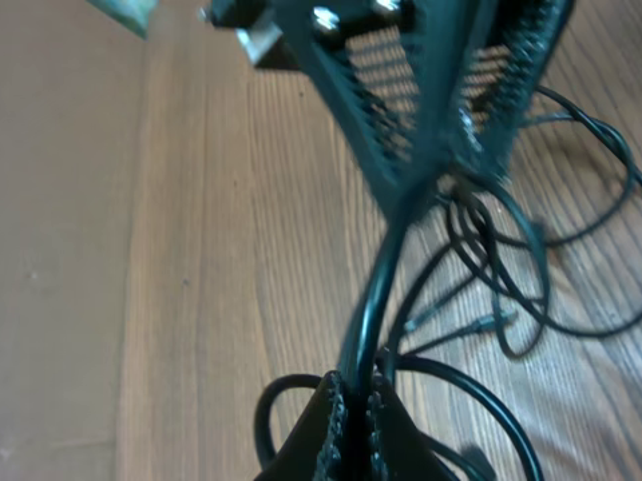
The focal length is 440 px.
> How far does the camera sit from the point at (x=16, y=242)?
About 55.0 centimetres.
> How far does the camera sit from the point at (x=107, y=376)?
About 57.7 centimetres.
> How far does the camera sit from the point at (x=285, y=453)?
About 6.1 centimetres.
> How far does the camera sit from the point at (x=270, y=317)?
About 43.8 centimetres.
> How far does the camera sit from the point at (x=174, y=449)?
About 48.1 centimetres.
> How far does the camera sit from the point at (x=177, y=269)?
About 56.3 centimetres.
